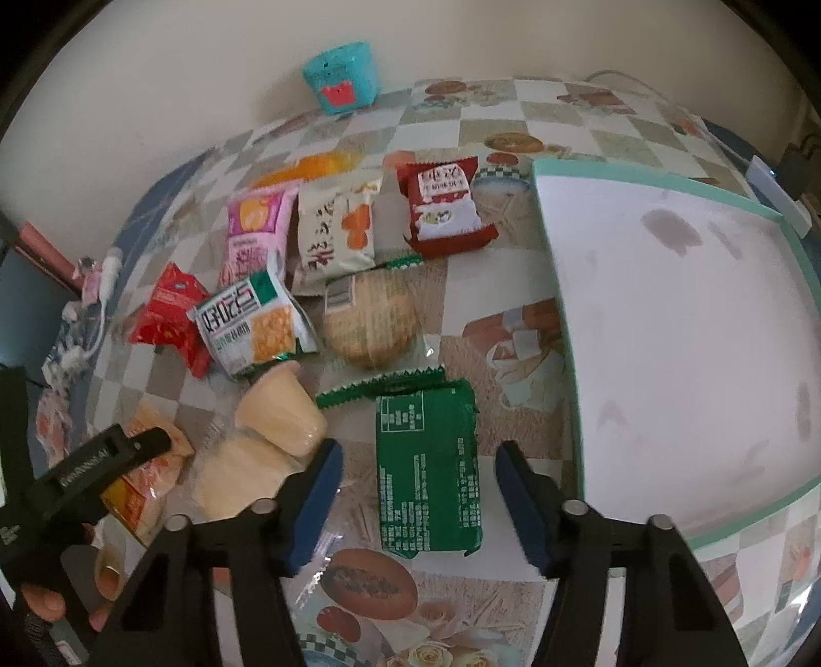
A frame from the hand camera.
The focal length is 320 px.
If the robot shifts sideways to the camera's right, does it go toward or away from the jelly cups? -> away from
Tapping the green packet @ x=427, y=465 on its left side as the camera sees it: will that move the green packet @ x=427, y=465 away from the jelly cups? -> yes
